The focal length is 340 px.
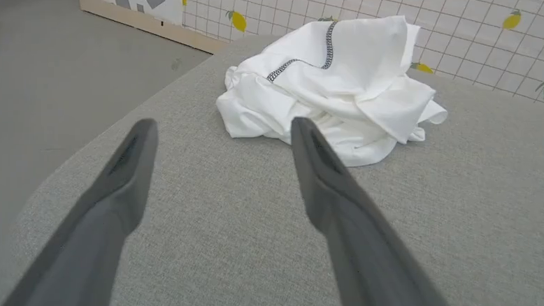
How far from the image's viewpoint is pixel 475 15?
0.88 m

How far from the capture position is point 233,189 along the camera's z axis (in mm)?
291

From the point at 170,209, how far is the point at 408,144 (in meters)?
0.24

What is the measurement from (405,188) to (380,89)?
0.289 feet

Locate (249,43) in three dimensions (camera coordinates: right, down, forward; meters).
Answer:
(-0.035, -0.179, 0.540)

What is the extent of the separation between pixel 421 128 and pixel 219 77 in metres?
0.23

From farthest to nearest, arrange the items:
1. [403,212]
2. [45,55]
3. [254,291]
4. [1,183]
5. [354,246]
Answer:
[45,55]
[1,183]
[403,212]
[254,291]
[354,246]

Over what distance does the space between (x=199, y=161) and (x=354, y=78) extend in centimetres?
16.1

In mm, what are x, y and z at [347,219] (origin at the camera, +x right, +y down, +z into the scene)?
(15, 13, 76)

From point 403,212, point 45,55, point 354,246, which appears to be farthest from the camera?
point 45,55

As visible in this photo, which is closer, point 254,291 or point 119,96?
point 254,291

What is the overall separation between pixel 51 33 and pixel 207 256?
1.35m

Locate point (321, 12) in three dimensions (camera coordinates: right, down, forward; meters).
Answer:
(0.149, -0.421, 1.000)

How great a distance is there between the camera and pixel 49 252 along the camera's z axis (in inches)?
2.38

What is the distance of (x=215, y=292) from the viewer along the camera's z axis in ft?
0.77

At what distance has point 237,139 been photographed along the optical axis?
336mm

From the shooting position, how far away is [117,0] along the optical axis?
122.6cm

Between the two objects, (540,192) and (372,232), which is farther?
(540,192)

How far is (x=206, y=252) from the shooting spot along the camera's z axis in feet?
0.82

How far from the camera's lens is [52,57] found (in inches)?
41.82

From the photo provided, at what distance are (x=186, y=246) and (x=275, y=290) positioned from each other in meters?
0.07

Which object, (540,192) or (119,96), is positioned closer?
(540,192)

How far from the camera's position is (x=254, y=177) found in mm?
303
